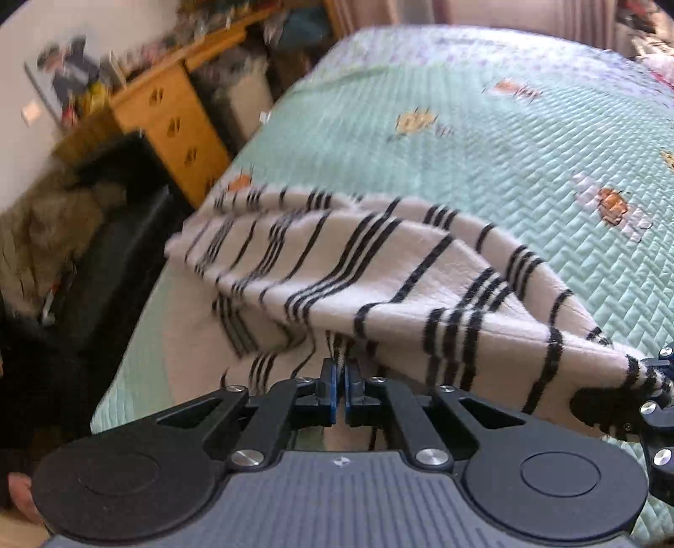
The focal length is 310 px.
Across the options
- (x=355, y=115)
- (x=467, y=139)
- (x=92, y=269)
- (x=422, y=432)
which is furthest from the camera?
(x=92, y=269)

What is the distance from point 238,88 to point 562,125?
168.9 centimetres

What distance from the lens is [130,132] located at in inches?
27.95

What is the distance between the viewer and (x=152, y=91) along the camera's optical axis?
831 millimetres

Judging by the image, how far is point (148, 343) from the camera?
0.335 meters

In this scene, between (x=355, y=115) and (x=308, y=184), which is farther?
(x=355, y=115)

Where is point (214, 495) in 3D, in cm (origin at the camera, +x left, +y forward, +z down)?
(2.5, 4.8, 4.0)

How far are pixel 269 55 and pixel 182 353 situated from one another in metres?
2.061

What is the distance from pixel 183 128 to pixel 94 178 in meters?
0.414

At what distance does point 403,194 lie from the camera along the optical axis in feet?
1.257

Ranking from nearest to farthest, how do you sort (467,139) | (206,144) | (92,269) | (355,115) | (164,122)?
(467,139)
(355,115)
(92,269)
(164,122)
(206,144)

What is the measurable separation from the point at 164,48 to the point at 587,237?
6.959 ft

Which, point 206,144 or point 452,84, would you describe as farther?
point 206,144

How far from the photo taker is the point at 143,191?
2.847ft

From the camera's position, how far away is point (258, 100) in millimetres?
1627

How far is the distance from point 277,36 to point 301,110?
156.4cm

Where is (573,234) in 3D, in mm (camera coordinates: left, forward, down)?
(-275, 295, -67)

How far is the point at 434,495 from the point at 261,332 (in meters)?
0.263

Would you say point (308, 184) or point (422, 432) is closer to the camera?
point (422, 432)

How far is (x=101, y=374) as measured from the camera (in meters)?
0.578

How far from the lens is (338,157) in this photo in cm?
46.2

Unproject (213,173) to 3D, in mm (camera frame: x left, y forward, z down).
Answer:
(575, 1253, -520)

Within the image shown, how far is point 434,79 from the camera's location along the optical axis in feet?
1.963
